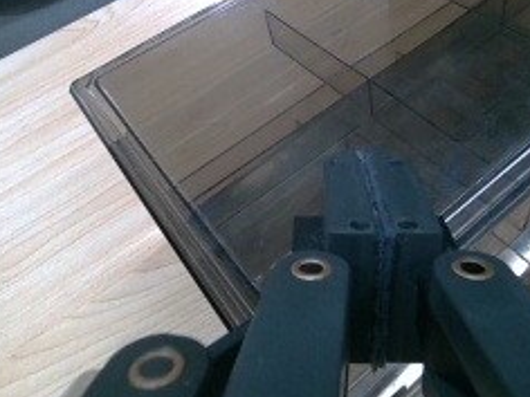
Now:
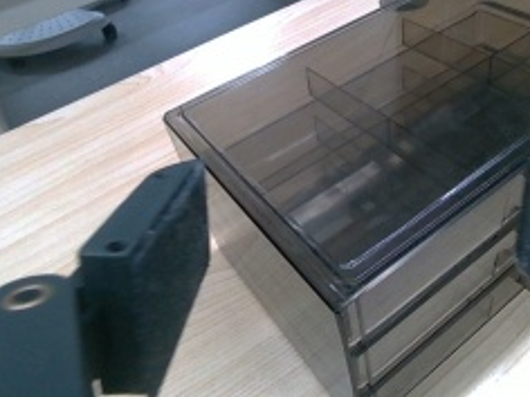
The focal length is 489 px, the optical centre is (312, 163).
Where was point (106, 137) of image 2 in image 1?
[46, 97]
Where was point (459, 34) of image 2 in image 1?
out of view
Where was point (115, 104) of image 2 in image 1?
[58, 55]
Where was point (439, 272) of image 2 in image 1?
hidden
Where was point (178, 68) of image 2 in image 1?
[131, 8]
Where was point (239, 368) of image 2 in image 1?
hidden
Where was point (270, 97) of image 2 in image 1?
[218, 52]
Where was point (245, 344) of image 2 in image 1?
hidden
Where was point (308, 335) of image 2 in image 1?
hidden
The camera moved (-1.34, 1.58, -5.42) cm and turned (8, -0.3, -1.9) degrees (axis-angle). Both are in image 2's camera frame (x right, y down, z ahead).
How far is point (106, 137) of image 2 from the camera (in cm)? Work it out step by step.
Same point in image 1: (46, 97)
Lens distortion: small
With the camera's turn undone = (46, 97) rotated by (-8, 0.3, 1.9) degrees = (53, 157)
Disparity in x = 53 − 106 = -53 px
Pixels from centre = 53 − 312 = -259 px
Depth = (focal length × move right − pixels from centre × move ahead) ÷ disparity = (489 × (-1.34) − (-259) × (-5.42)) ÷ (-53) = (-655.26 − 1403.78) ÷ (-53) = -2059.04 ÷ (-53) = 38.8 cm
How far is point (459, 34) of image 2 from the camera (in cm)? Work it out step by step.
Same point in image 1: out of view, so can't triangulate
Depth by eye ≈ 31.1 cm
